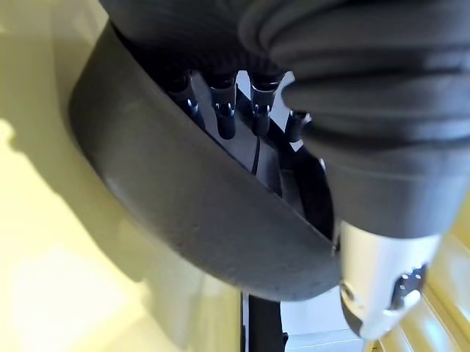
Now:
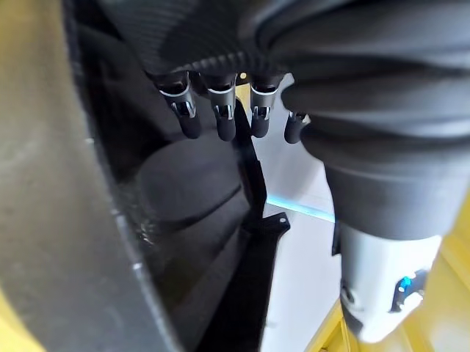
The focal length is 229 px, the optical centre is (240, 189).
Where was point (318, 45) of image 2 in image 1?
on the gripper
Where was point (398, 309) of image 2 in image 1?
on the gripper
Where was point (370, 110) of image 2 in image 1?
on the gripper
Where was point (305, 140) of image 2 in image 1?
on the gripper
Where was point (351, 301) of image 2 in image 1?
on the gripper
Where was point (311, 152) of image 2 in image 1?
on the gripper
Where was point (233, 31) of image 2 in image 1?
on the gripper
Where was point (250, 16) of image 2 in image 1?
on the gripper
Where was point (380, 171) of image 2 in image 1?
on the gripper
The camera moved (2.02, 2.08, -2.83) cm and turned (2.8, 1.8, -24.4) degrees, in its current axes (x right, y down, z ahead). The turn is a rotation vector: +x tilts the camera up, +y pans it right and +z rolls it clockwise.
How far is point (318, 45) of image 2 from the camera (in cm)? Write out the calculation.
Same point in image 1: it moves with the camera, so can't triangulate
Depth ≈ 4.8 cm
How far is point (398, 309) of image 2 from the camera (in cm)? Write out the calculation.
Same point in image 1: it moves with the camera, so can't triangulate
Depth ≈ 6.8 cm
